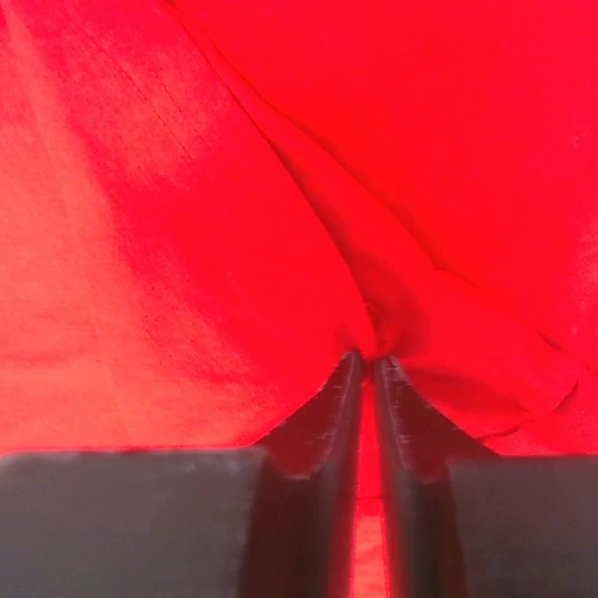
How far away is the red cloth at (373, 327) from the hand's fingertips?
Approx. 1.3 centimetres
